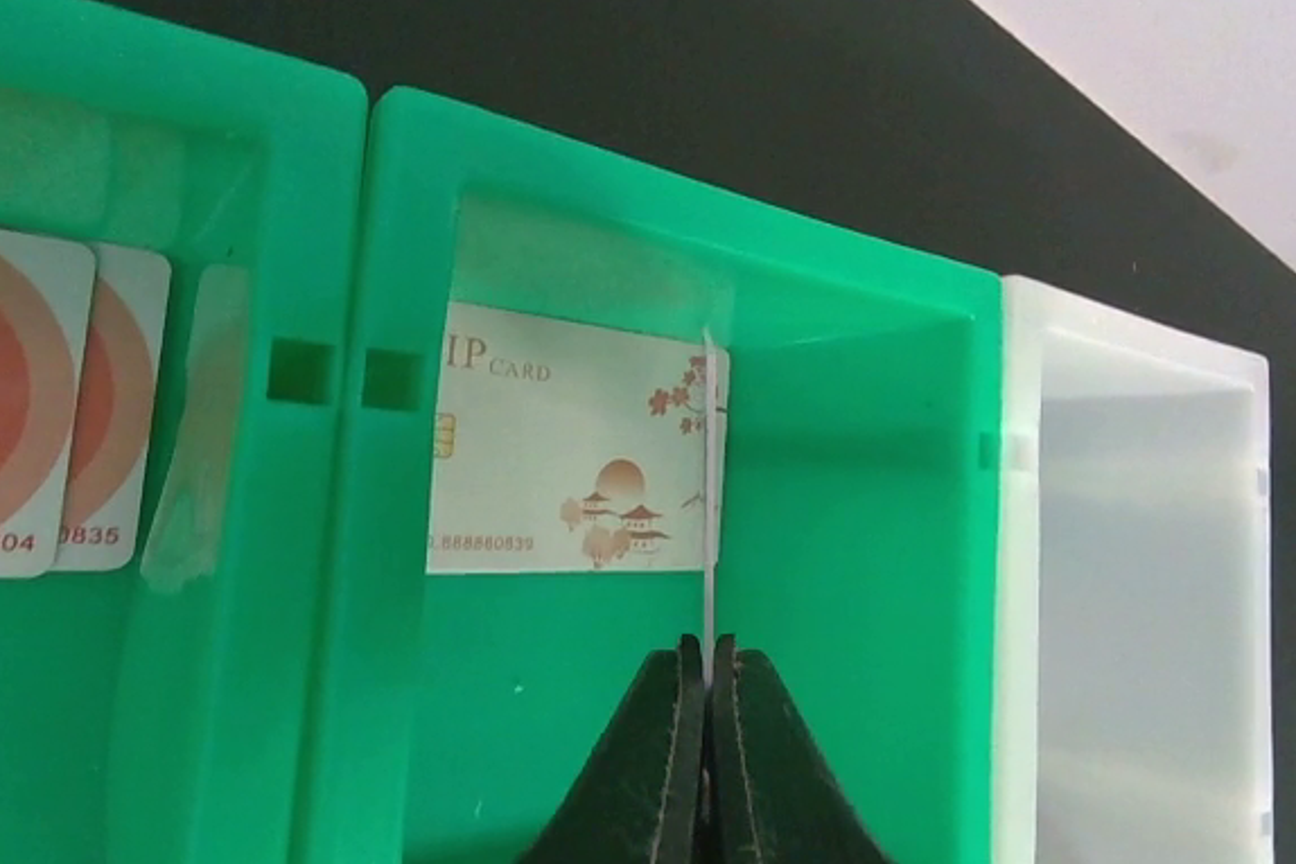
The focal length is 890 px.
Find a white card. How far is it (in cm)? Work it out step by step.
Pixel: (129, 301)
Edge pixels: (94, 569), (134, 251)
Size in the image = sqrt((134 - 94)^2 + (569 - 251)^2) = 321 px
Physical size: about 5.3 cm
Distance = focal length * physical size / size in the image = 890 * 5.3 / 321 = 14.7 cm
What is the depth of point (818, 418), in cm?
19.3
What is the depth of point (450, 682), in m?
0.179
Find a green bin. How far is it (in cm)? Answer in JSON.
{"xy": [466, 691], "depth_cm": 18.1}
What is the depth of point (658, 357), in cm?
20.6
